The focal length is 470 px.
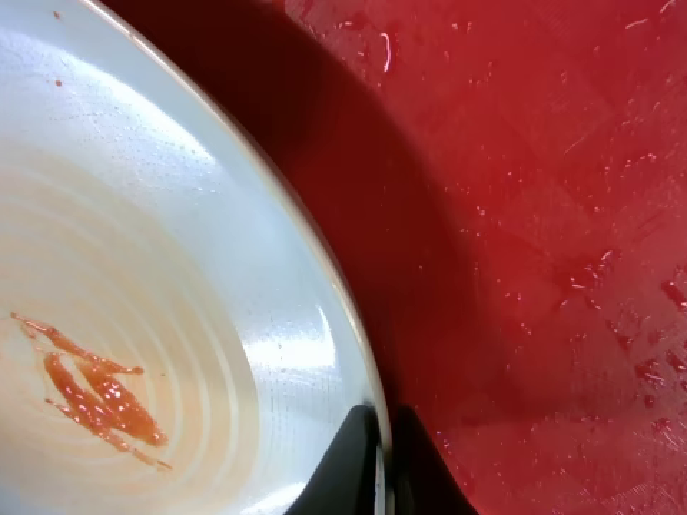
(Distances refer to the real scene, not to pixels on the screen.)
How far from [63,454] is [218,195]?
95 mm

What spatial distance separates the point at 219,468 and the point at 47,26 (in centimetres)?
10.0

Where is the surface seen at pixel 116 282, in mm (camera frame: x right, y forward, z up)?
(-48, 103, -5)

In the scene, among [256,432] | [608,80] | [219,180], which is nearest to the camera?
[608,80]

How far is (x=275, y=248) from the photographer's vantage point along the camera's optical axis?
0.288 ft

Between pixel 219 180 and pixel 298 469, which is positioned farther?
pixel 298 469

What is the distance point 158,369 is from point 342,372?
45 mm

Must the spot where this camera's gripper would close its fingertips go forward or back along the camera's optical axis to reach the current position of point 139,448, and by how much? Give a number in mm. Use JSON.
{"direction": "forward", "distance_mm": 28}

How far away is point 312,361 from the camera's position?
3.77 inches

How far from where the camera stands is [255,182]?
8.4 centimetres

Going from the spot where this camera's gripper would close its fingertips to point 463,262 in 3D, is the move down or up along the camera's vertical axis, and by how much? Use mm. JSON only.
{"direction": "up", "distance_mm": 34}

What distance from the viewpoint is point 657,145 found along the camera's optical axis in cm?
6.6

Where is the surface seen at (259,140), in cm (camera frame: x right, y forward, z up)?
(-1.5, 8.5, 2.1)

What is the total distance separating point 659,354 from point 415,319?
0.145 feet

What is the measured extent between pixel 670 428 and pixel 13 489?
6.96 inches

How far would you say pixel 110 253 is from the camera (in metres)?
0.100

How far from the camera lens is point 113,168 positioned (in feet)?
0.302

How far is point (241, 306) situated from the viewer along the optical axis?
0.313ft

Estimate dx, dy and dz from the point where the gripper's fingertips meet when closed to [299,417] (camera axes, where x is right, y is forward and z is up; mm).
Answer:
(-17, 8, 0)

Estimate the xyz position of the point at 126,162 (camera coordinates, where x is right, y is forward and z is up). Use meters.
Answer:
(-0.041, 0.091, 0.018)

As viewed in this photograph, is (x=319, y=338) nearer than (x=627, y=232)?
No

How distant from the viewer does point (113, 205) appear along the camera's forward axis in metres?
0.095

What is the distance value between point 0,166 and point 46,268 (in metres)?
0.023

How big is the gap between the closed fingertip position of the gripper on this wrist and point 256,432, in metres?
0.031

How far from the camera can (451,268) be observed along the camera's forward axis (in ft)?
0.274

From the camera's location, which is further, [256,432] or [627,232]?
[256,432]

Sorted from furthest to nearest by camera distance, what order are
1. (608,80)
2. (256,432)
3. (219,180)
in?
(256,432) → (219,180) → (608,80)
